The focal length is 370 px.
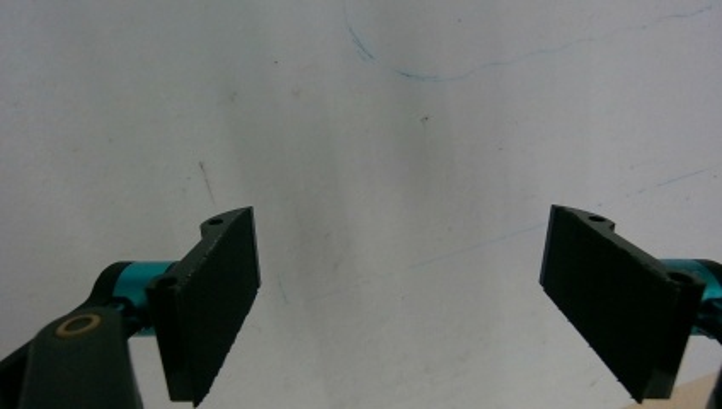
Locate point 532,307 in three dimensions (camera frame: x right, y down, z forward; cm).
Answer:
(8.2, 5.0, 17.7)

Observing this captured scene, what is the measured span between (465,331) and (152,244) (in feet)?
0.455

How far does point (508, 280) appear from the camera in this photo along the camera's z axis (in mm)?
170

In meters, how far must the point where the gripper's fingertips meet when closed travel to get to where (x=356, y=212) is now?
0.038

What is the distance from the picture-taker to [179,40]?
12.3 centimetres

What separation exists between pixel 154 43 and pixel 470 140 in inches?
4.71

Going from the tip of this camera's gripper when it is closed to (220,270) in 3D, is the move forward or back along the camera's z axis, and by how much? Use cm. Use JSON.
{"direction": "back", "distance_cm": 2.8}

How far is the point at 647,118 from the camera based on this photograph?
16.3cm

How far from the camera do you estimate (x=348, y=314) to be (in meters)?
0.159

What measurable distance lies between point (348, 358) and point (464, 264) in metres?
0.066

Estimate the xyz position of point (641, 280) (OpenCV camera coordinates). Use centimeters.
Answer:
(5.4, 1.5, 7.1)

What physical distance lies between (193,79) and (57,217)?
0.225 ft

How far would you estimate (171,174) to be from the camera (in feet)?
0.435

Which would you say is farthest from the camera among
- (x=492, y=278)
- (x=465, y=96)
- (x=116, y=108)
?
(x=492, y=278)

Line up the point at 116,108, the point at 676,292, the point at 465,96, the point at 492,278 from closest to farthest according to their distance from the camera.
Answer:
1. the point at 676,292
2. the point at 116,108
3. the point at 465,96
4. the point at 492,278

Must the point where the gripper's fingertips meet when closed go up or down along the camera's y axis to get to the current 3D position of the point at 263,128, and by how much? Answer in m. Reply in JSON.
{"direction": "up", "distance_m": 0.034}

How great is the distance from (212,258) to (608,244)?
8.6cm

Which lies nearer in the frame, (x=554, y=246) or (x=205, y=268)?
(x=205, y=268)

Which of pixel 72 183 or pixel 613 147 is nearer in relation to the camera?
pixel 72 183

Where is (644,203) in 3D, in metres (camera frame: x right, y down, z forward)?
(0.135, 0.000, 0.174)

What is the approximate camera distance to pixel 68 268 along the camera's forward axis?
0.134 metres

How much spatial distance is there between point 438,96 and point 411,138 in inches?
0.76

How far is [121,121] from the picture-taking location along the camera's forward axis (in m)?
0.126

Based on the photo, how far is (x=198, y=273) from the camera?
7.3cm

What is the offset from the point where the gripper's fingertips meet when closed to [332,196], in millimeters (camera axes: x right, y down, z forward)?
(-20, -9, 33)

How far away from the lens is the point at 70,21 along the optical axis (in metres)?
0.116

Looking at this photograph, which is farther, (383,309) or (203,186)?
(383,309)
